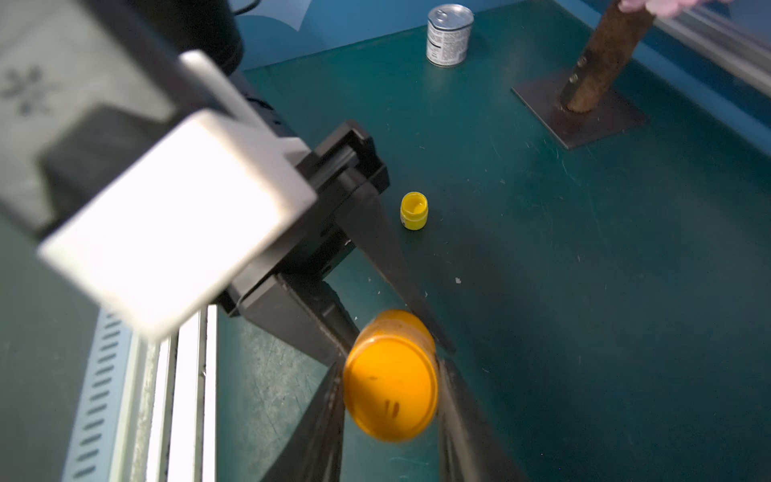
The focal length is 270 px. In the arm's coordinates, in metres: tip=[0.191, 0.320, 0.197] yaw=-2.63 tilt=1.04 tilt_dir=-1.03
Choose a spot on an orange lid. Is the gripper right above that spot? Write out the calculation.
Orange lid: at (392, 378)
Spot straight below the gripper: (387, 380)
Error right in the picture ≈ 0.002 m
Error up in the picture ≈ -0.001 m
Picture right, in the arm's axes = (cos(yaw), sin(yaw)) = (cos(-2.63), sin(-2.63)) = (-0.872, -0.490)
Picture up, in the arm's axes = (-sin(yaw), cos(yaw)) = (0.490, -0.872)
Move = error right × picture right + error up × picture up = 0.002 × (-0.872, -0.490) + (-0.001) × (0.490, -0.872) = (-0.002, 0.000) m
New position = tip + move = (0.191, 0.320) + (-0.002, 0.000) = (0.189, 0.320) m
Distance to move = √((-0.002)² + 0.000²) = 0.002 m
Lined up (within 0.02 m)? 0.002 < 0.02, so yes
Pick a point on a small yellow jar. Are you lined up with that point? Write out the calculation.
Small yellow jar: at (413, 210)
Spot straight below the gripper: (387, 380)
Error right in the picture ≈ 0.024 m
Error up in the picture ≈ 0.180 m
Picture right, in the arm's axes = (cos(yaw), sin(yaw)) = (cos(-2.63), sin(-2.63)) = (-0.872, -0.490)
Picture up, in the arm's axes = (-sin(yaw), cos(yaw)) = (0.490, -0.872)
Move = error right × picture right + error up × picture up = 0.024 × (-0.872, -0.490) + 0.180 × (0.490, -0.872) = (0.067, -0.169) m
New position = tip + move = (0.191, 0.320) + (0.067, -0.169) = (0.258, 0.151) m
Distance to move = √(0.067² + (-0.169)²) = 0.182 m
Lined up (within 0.02 m)? 0.182 ≥ 0.02, so no
